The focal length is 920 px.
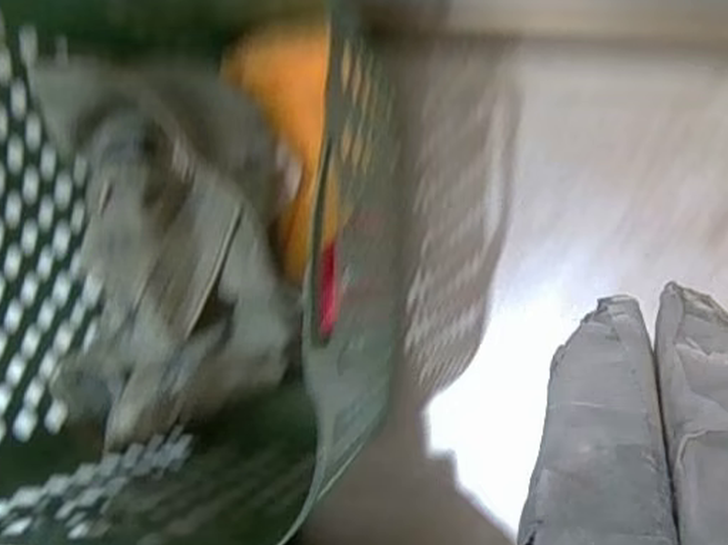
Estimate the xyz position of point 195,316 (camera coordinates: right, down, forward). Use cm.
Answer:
(-11.4, 3.3, 69.1)

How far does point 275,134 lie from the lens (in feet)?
2.308

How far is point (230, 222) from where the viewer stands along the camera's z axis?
66.2cm

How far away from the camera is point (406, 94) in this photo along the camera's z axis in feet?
2.786

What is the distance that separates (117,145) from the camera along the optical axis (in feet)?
2.261

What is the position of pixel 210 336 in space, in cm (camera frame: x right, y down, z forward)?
(-10.8, 4.9, 71.4)

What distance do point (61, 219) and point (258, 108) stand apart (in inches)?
6.85

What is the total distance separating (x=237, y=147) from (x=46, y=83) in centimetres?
14.1

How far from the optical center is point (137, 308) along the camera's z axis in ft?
2.283

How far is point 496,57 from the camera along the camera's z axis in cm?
83.4

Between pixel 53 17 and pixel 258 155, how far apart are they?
16.4cm

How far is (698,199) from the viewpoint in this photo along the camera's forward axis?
2.580 ft

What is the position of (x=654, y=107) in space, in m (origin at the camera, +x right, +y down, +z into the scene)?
(0.261, -0.150, 0.797)

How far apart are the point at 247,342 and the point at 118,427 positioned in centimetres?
12.2

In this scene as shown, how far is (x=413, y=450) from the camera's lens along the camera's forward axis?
84.2cm

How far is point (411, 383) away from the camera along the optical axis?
2.773 feet

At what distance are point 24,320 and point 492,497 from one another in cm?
40.6

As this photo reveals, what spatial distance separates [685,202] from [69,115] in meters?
0.496
